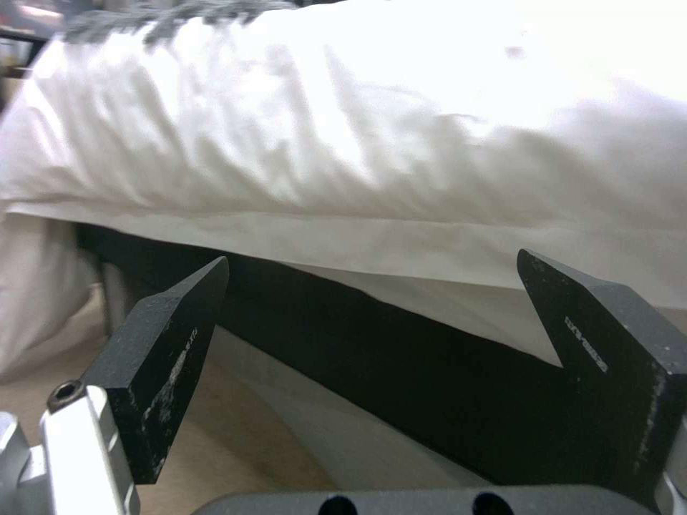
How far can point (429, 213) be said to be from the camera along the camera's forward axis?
353mm

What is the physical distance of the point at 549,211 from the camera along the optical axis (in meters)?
0.300

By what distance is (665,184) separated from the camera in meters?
0.258

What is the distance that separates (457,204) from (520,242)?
0.062 meters

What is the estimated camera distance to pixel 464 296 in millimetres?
390

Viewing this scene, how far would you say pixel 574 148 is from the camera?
28.0 centimetres

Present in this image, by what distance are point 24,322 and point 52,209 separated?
0.205 metres

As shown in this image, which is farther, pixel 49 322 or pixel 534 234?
pixel 49 322

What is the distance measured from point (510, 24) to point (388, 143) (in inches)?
5.31

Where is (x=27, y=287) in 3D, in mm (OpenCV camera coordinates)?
(-633, 46, 688)

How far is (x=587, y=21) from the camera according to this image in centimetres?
28.3

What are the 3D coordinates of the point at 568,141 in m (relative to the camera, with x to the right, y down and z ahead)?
(0.184, -0.071, 0.282)

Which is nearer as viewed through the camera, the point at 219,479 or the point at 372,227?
the point at 372,227

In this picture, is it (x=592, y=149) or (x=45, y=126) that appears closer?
(x=592, y=149)

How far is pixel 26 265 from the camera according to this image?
68.4cm

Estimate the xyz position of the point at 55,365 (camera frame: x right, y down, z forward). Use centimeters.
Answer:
(-62.9, 17.7, 74.9)

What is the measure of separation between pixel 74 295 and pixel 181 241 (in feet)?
1.285

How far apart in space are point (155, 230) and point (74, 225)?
0.301m

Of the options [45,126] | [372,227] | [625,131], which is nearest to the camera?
[625,131]

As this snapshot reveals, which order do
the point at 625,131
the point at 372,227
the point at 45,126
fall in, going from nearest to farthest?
the point at 625,131 → the point at 372,227 → the point at 45,126

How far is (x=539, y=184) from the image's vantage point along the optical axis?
0.298 meters

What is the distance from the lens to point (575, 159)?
28.2 centimetres

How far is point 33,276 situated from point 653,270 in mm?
965
